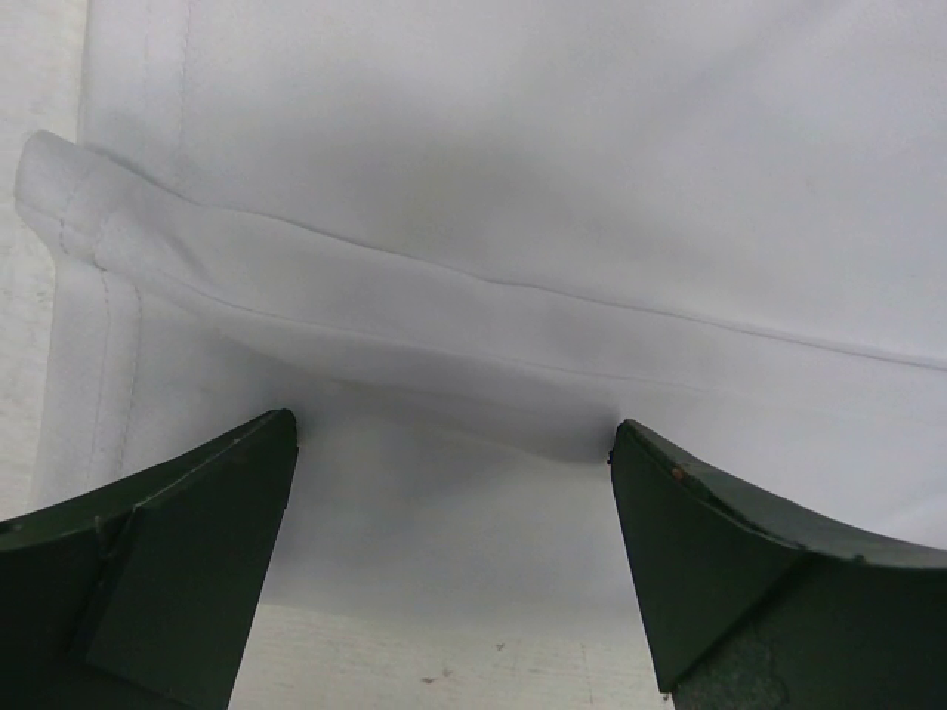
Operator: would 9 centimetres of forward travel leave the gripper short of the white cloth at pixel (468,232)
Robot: Nope
